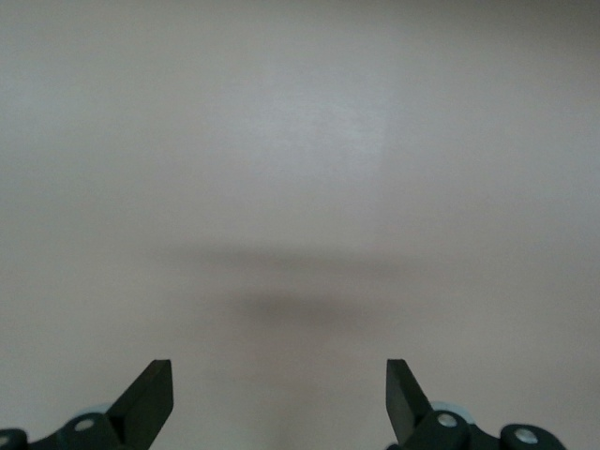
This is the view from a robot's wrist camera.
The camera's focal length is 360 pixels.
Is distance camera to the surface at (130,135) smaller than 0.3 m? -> No.
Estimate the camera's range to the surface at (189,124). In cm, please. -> 54.6 cm.
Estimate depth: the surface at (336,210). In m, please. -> 0.556 m.
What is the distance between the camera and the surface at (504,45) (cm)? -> 51.2 cm.
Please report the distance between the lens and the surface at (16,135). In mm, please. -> 560 mm.
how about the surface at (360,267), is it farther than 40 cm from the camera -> Yes.
